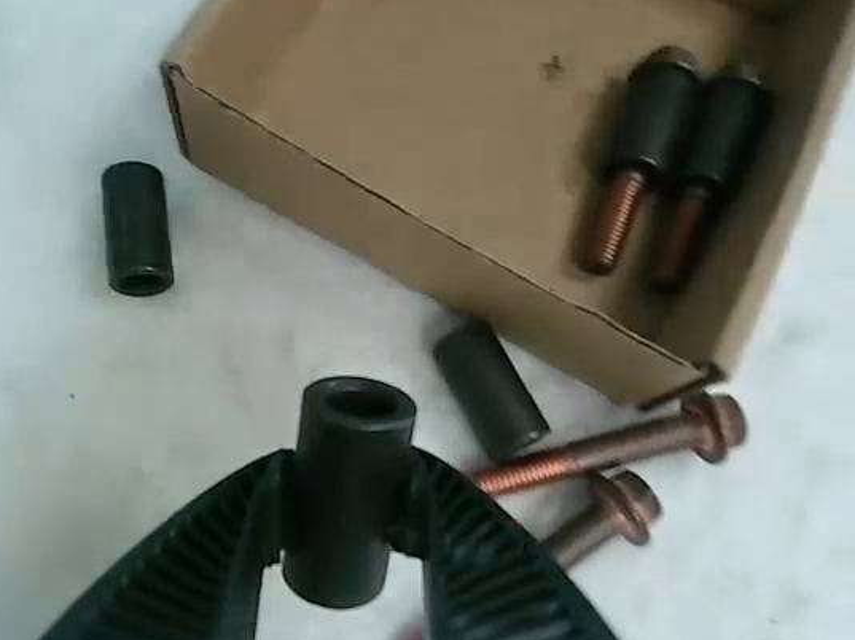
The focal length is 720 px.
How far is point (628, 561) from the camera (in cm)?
19.7
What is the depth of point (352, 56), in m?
0.242
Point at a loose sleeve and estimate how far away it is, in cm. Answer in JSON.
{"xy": [136, 225], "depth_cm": 20.5}
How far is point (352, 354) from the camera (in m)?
0.213
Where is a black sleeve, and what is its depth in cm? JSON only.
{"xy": [349, 465], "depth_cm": 11.4}
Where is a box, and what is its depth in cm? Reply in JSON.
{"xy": [362, 195], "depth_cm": 18.0}
